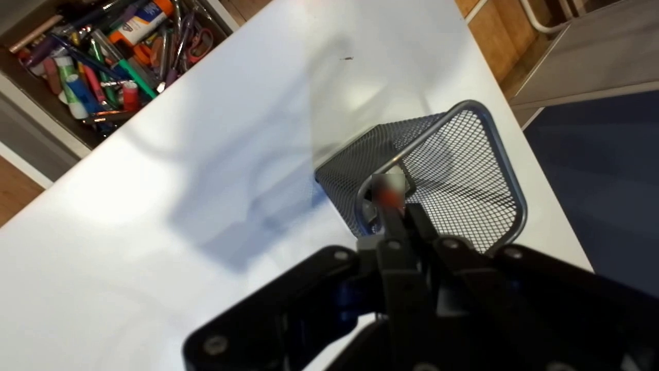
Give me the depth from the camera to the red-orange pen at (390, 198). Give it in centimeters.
17.4 cm
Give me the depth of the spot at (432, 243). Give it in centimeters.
13.0 cm
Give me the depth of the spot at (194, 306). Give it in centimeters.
28.9 cm
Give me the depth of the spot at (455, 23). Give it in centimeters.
31.3 cm
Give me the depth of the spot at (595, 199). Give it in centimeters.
89.1 cm
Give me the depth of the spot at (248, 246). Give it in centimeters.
29.4 cm
